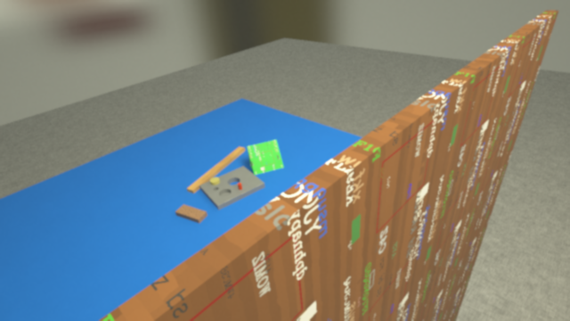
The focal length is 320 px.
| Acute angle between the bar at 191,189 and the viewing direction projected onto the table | 33 deg |
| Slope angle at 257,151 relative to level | 52 deg |
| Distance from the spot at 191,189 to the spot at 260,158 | 216 mm |
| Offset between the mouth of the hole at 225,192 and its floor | 12 mm |
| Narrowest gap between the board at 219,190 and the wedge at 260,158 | 10 mm |
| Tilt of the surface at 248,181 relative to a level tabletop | 0 deg |
